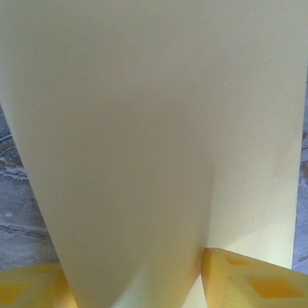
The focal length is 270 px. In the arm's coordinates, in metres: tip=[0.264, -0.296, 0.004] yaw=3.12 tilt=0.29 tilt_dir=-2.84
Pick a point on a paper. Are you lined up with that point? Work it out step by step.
Paper: pixel (168, 136)
Where the gripper would land: (134, 263)
Error right in the picture: about 0.010 m
Error up in the picture: about 0.045 m
Picture right, in the arm's axes = (cos(yaw), sin(yaw)) = (cos(3.12), sin(3.12)) = (-1.000, 0.022)
Picture up, in the arm's axes = (-sin(yaw), cos(yaw)) = (-0.022, -1.000)
Move = error right * picture right + error up * picture up = 0.010 * (-1.000, 0.022) + 0.045 * (-0.022, -1.000) = (-0.011, -0.045) m
Target = tip + move = (0.264, -0.296) + (-0.011, -0.045) = (0.253, -0.341) m
Distance to move = sqrt((-0.011)^2 + (-0.045)^2) = 0.046 m
Lined up (within 0.02 m)? 0.046 >= 0.02, so no
